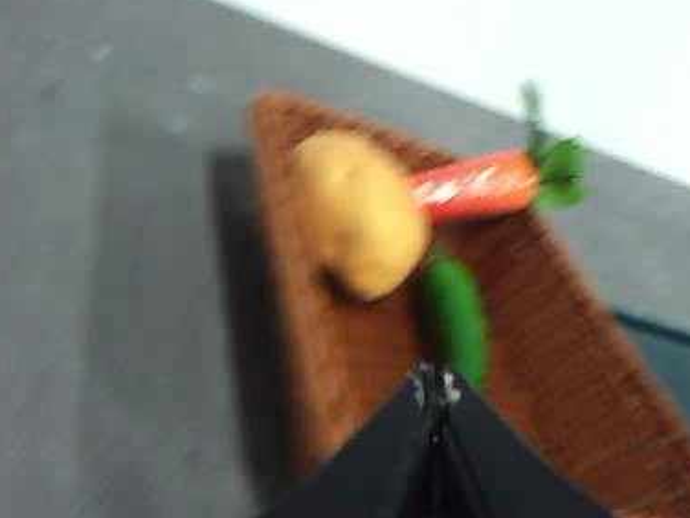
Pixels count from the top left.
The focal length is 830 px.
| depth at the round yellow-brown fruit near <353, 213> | 408 mm |
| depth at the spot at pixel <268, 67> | 680 mm |
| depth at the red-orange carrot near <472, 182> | 493 mm |
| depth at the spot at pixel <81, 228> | 403 mm |
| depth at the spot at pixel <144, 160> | 476 mm |
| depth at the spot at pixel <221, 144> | 534 mm |
